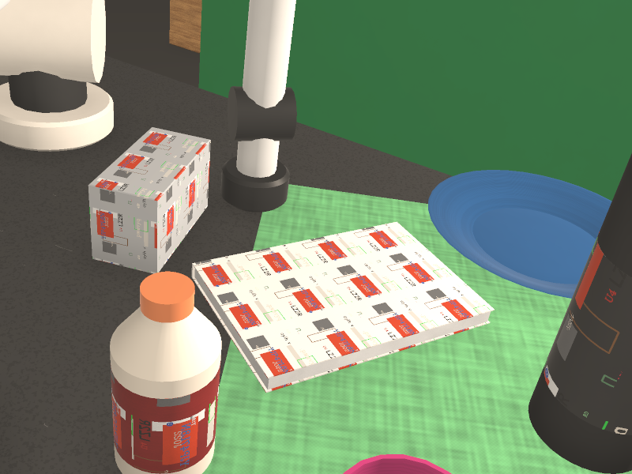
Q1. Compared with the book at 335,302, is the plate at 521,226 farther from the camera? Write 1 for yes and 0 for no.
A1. 1

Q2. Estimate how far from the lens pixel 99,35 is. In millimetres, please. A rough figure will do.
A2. roughly 790mm

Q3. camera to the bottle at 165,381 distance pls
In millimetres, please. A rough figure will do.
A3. roughly 386mm

